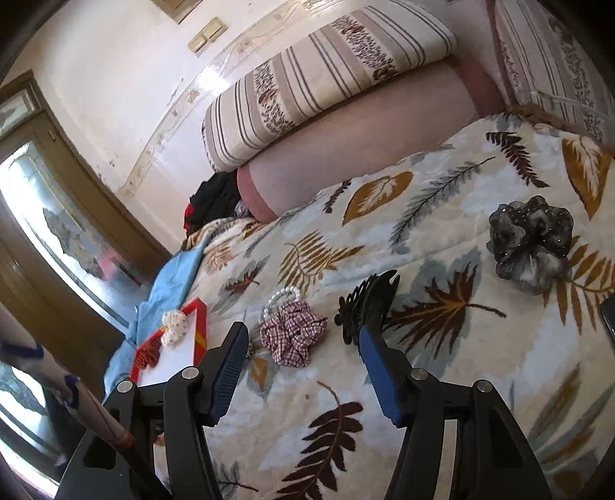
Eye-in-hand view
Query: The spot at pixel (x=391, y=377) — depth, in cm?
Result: 7.4
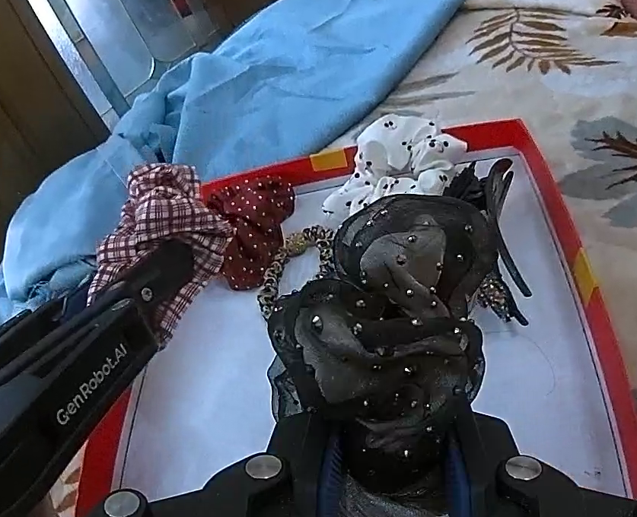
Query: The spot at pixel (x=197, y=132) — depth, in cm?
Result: 43.5
